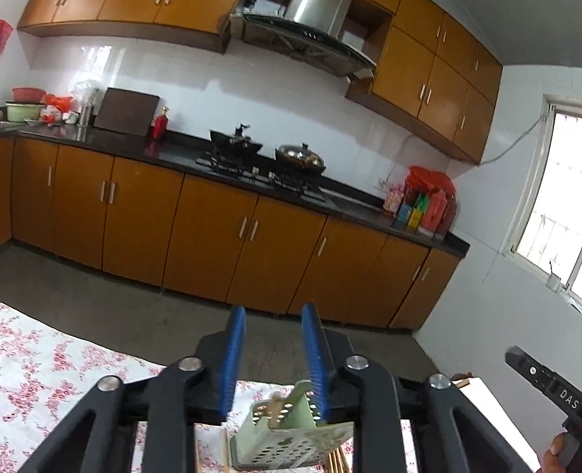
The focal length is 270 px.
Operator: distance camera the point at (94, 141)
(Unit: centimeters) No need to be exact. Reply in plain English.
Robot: It's roughly 109 centimeters from the lens.
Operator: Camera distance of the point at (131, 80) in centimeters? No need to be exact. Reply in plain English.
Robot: 139 centimeters, roughly.
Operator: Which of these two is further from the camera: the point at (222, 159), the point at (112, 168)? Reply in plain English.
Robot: The point at (222, 159) lies farther out.
